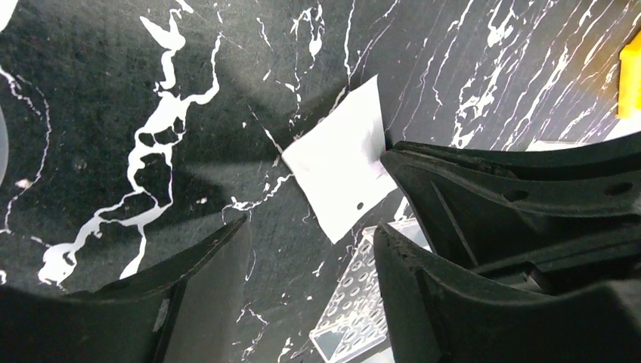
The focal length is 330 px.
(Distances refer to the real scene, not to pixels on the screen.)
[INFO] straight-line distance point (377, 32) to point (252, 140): 7.4 centimetres
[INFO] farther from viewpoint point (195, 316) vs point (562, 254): point (562, 254)
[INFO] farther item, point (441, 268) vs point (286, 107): point (286, 107)
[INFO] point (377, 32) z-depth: 14.6 centimetres
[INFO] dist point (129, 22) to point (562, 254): 16.7 centimetres
